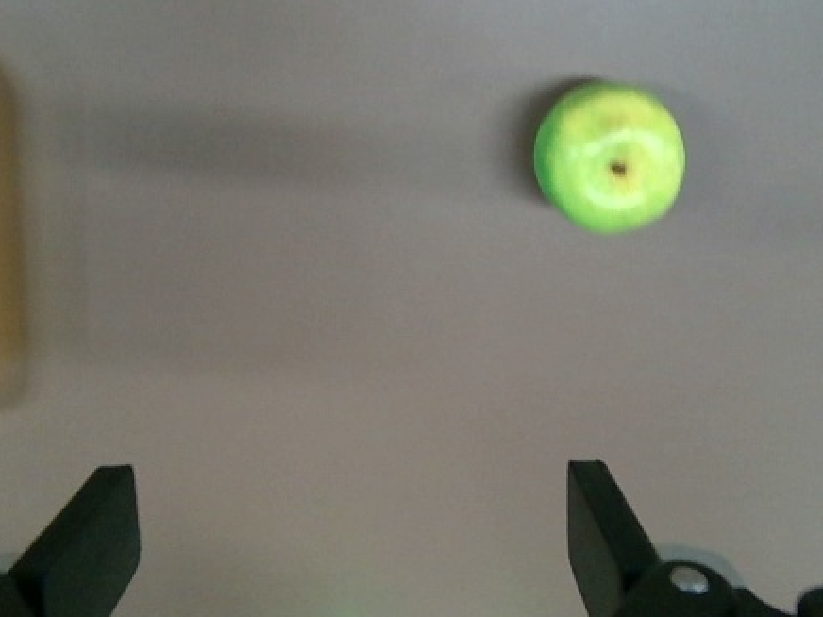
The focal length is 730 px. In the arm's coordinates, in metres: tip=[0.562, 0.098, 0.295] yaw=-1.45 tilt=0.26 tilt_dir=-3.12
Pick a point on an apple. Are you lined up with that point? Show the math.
Apple: at (608, 155)
Where the gripper would land: (390, 131)
Offset right in the picture: about 0.115 m
Offset up in the picture: about 0.003 m
Picture right, in the arm's axes = (cos(yaw), sin(yaw)) = (cos(-1.45), sin(-1.45)) = (0.121, -0.993)
Picture up, in the arm's axes = (-sin(yaw), cos(yaw)) = (0.993, 0.121)
Move = offset right * picture right + offset up * picture up = 0.115 * (0.121, -0.993) + 0.003 * (0.993, 0.121) = (0.017, -0.114) m
New position = tip + move = (0.562, 0.098) + (0.017, -0.114) = (0.579, -0.016) m
Length of the move = sqrt(0.017^2 + (-0.114)^2) = 0.115 m
Lined up (within 0.02 m)? 0.115 >= 0.02, so no
